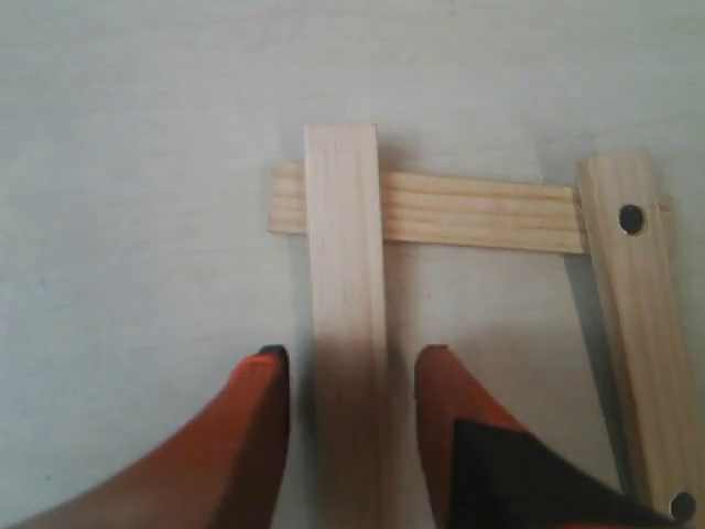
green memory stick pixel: Not found
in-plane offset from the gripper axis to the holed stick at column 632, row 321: 2.7 in right and 0.2 in up
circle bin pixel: Not in frame
